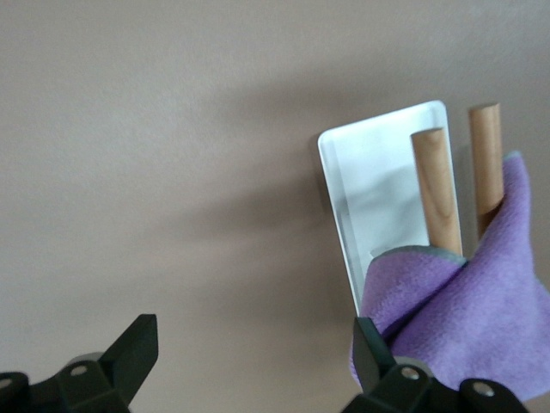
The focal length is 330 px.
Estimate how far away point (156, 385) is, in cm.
34.1
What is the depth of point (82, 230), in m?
0.292
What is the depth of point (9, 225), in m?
0.288
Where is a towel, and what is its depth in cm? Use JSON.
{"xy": [473, 317], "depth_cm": 15.4}
